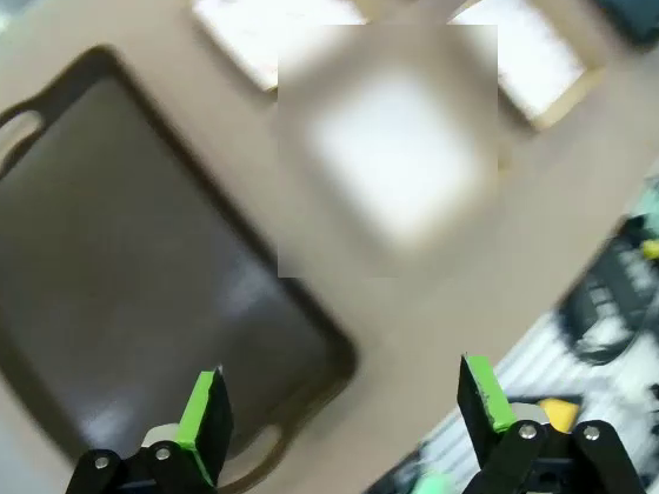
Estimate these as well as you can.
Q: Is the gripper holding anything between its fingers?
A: No, it looks empty
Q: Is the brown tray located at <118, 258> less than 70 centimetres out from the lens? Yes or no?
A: yes
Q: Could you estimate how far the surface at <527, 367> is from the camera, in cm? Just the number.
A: 54.1
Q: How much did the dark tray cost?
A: Can't tell from the photo
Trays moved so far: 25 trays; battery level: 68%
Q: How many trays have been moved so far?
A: 25 trays
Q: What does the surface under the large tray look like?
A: A plain beige or tan surface
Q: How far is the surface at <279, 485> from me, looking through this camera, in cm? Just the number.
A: 35.8
